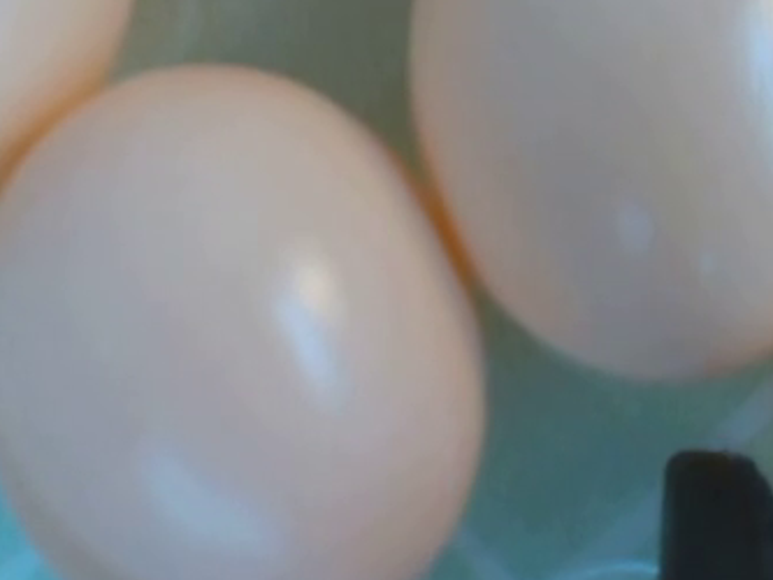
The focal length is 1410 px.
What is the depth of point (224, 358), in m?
0.112
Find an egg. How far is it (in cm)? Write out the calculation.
Position in the image: (226, 346)
Opposite edges: (1, 479), (443, 258)
Apparent span = √((443 - 1)² + (479 - 258)²) = 494 px
True span ≈ 4.1 cm
Distance from the camera = focal length · true span / apparent span = 1410 · 4.1 / 494 = 11.7 cm
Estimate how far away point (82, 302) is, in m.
0.113
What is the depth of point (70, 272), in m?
0.114
